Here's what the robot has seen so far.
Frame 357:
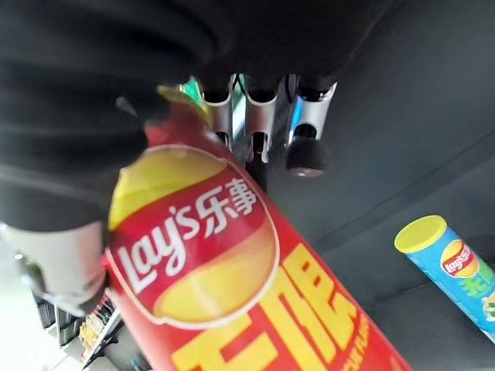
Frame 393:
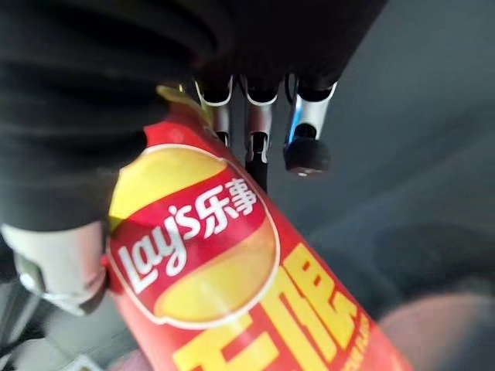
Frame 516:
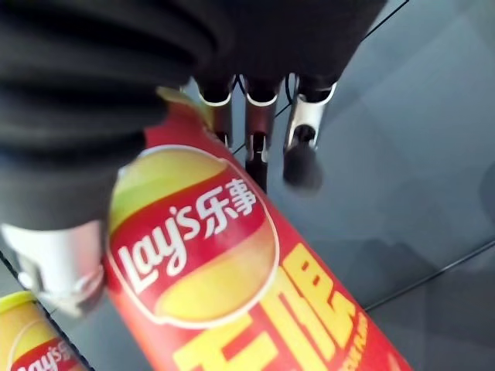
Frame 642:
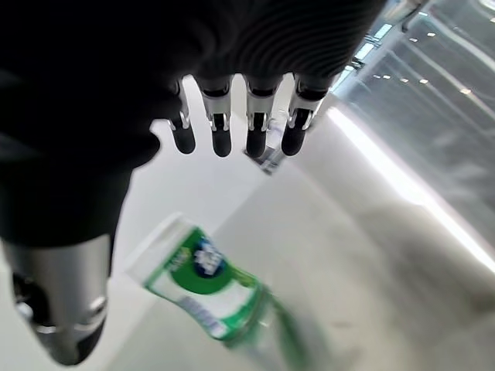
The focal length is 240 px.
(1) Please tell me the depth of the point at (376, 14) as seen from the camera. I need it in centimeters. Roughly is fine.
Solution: 7 cm
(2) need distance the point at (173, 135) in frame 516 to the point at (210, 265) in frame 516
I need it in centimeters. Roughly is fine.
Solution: 5 cm
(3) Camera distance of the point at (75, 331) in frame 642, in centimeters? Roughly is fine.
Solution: 7 cm
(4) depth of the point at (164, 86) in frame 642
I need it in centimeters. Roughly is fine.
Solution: 5 cm
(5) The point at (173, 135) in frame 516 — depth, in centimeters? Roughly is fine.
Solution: 8 cm
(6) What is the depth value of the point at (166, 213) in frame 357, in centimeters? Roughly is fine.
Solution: 7 cm
